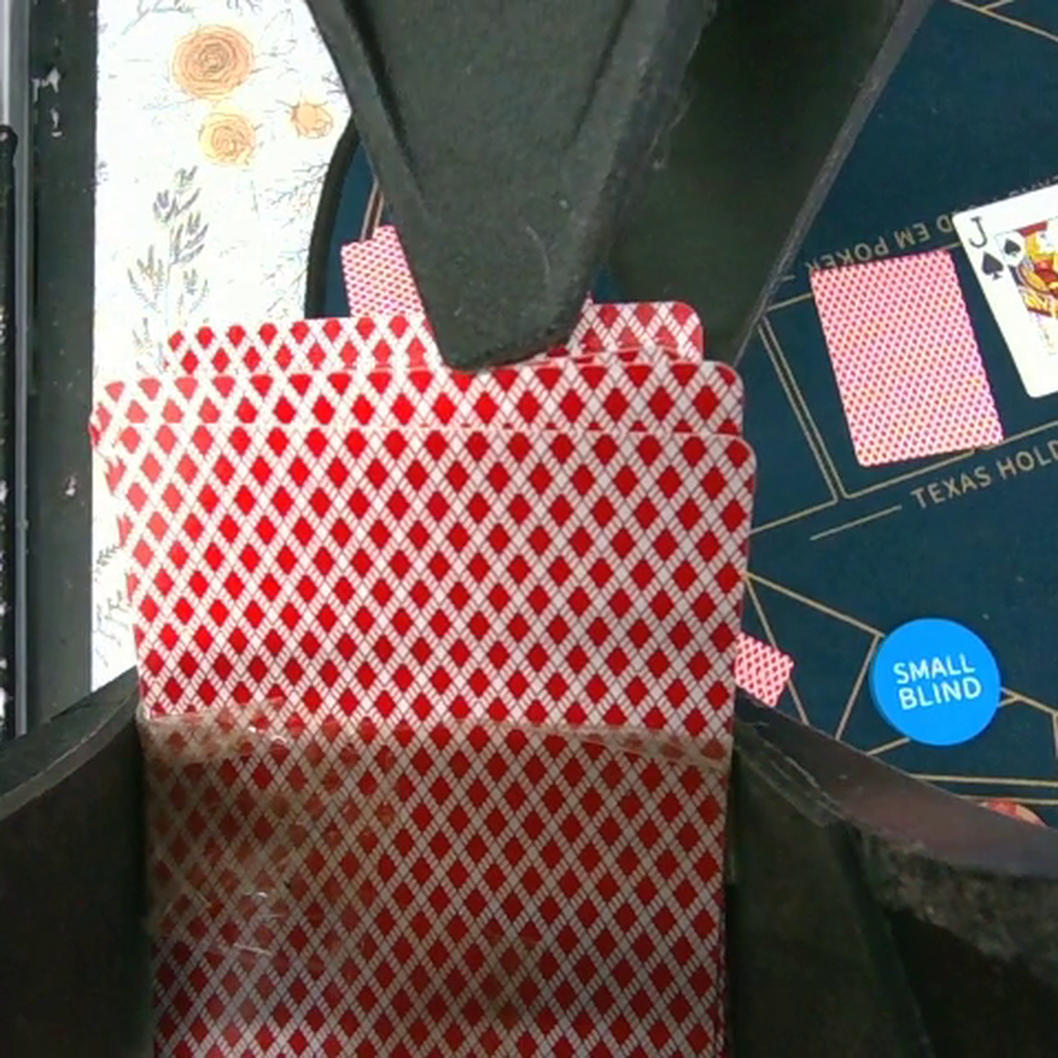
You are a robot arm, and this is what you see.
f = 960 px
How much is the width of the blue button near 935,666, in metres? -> Approximately 0.050 m.
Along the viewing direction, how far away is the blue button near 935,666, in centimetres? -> Approximately 37.9 cm.
